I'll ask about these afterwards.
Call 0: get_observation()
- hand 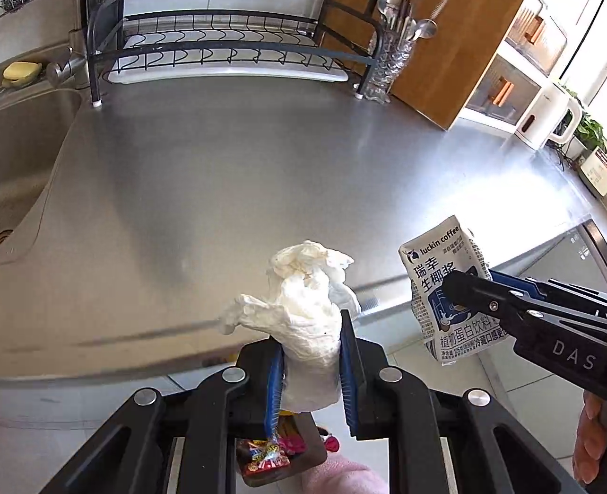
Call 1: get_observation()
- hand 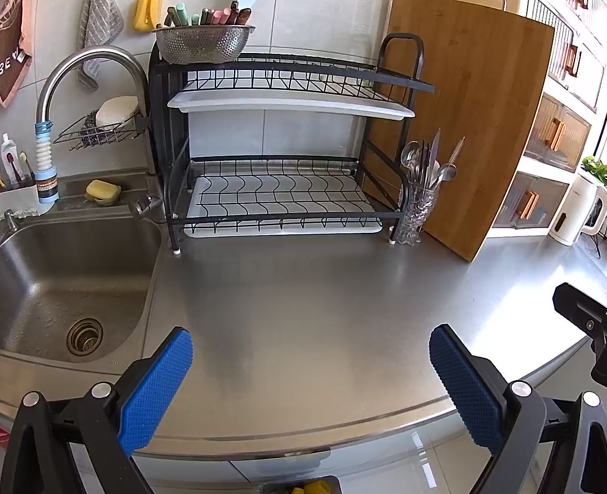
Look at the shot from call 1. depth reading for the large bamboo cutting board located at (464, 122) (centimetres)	43.9
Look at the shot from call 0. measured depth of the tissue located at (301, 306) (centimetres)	9.7
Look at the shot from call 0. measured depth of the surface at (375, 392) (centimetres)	7.1
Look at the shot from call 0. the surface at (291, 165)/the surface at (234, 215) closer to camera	surface at (234, 215)
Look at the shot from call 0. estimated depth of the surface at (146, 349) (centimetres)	15.4
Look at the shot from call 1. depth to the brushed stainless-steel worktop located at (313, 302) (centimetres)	41.9
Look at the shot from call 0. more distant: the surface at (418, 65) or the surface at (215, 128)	surface at (418, 65)
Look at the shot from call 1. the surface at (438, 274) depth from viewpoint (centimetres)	49.6
